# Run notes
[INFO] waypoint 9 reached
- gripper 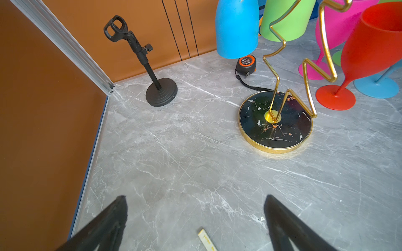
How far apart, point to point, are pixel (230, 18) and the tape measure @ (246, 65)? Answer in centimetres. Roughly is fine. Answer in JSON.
{"result_cm": 21}
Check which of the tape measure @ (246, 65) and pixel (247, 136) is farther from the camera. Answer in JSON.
{"result": "tape measure @ (246, 65)"}
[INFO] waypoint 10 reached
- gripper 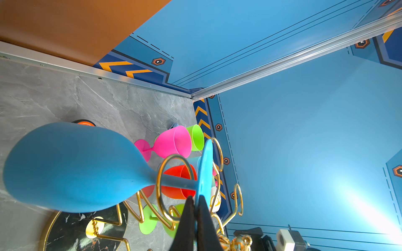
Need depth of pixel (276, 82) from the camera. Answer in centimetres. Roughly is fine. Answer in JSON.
{"result_cm": 73}
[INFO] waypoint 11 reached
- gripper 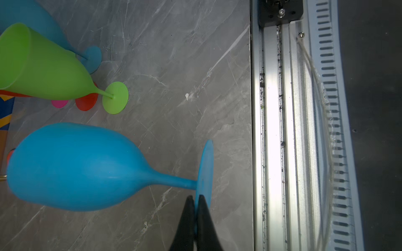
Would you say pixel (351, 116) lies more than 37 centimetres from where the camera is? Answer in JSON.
{"result": false}
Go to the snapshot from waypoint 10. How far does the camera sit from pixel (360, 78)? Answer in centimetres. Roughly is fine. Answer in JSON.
{"result_cm": 59}
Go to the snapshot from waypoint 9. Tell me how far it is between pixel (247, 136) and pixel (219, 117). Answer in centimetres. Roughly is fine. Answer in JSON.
{"result_cm": 10}
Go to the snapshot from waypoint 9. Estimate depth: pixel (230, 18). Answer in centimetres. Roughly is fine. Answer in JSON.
{"result_cm": 23}
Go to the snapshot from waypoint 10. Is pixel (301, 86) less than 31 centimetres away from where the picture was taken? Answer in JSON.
{"result": false}
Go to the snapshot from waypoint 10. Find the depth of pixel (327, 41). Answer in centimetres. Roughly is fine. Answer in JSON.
{"result_cm": 60}
